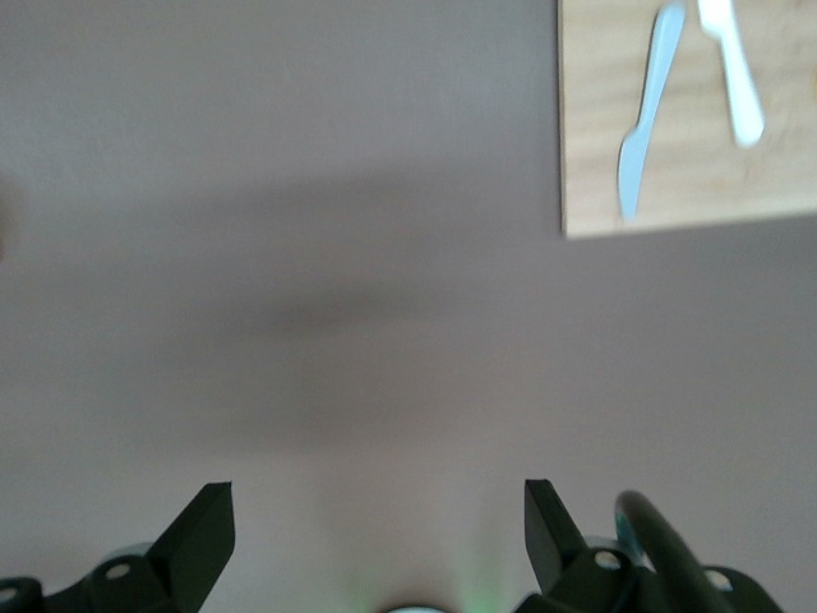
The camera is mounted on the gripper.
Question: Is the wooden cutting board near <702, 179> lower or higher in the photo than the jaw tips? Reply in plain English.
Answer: The wooden cutting board near <702, 179> is higher in the photo.

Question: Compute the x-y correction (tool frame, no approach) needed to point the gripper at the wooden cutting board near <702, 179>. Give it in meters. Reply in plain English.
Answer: Lining the jaws up with the wooden cutting board near <702, 179> requires a translation of 0.278 m to the right and 0.143 m up.

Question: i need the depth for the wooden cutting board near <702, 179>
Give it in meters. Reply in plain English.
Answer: The distance from the camera to the wooden cutting board near <702, 179> is 0.445 m.

